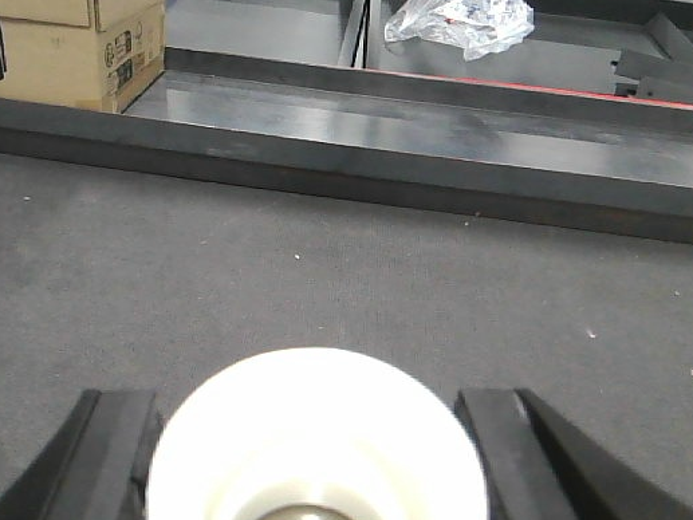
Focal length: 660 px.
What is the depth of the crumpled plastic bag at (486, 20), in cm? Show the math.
Actual size ≈ 28.5 cm
Endpoints: (405, 2), (532, 31)
Apparent size = √((532 − 405)² + (31 − 2)²) = 130 px
Distance = focal length × actual size / apparent size = 660 × 28.5 / 130 = 144.7 cm
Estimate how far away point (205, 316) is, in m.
0.652
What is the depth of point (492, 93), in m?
1.012
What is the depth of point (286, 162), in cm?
80.1
